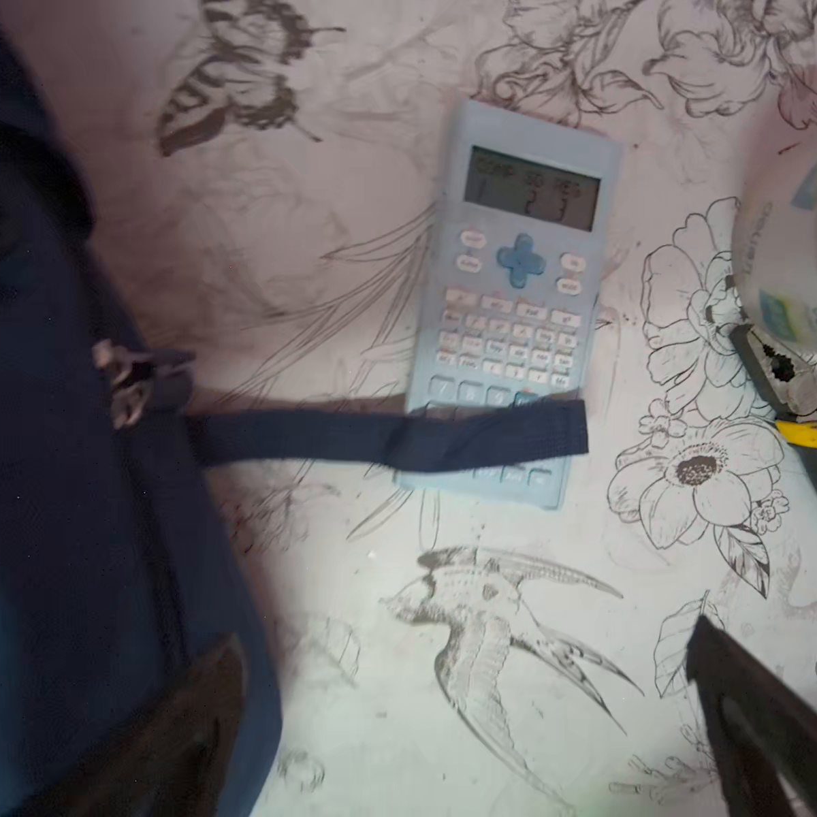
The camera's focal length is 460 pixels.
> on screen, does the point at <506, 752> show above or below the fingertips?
The point at <506, 752> appears below the fingertips in the photo.
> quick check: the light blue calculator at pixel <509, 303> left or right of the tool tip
For the light blue calculator at pixel <509, 303>, it's right.
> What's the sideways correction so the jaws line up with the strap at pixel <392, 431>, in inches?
Around 1.2 in left.
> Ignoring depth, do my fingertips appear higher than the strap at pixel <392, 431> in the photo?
No.
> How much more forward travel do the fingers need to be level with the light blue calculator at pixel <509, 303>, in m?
About 0.138 m, forward only.
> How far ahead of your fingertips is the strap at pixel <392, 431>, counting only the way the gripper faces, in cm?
Roughly 11.7 cm ahead of the tips.
